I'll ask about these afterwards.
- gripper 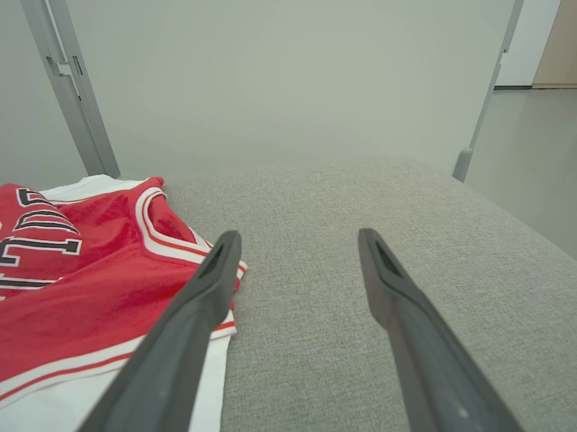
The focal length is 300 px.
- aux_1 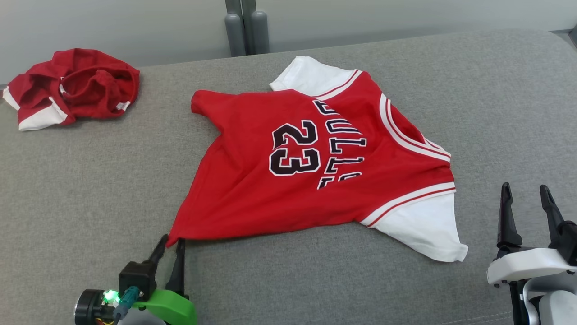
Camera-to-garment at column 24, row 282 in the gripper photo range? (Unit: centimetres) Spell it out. Twenty-two centimetres.
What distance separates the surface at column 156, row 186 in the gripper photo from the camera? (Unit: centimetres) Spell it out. Thirty-two centimetres.
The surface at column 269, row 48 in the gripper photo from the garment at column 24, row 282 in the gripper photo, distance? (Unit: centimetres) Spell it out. Sixty centimetres.
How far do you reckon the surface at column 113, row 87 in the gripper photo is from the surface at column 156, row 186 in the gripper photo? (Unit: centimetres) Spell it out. Forty-three centimetres.
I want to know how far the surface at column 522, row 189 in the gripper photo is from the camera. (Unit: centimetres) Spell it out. One hundred sixty-five centimetres.
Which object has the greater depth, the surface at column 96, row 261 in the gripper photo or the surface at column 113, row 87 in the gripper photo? The surface at column 113, row 87 in the gripper photo.
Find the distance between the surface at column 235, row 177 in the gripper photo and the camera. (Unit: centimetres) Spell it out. Forty-one centimetres.
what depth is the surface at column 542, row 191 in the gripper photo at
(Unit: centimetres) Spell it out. One hundred sixty-three centimetres.
